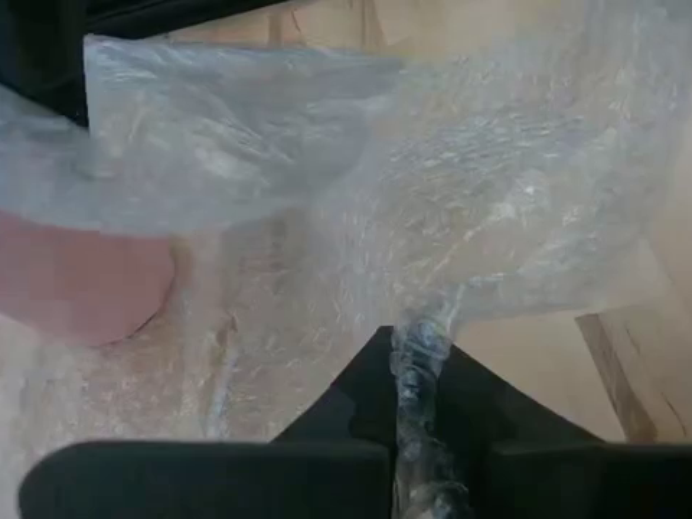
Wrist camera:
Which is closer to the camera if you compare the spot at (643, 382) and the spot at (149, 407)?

the spot at (643, 382)

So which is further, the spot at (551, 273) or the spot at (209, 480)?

the spot at (551, 273)

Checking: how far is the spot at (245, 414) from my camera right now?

204 millimetres

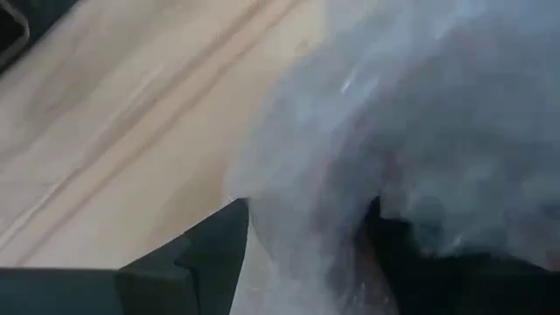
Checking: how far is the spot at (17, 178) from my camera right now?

129 millimetres

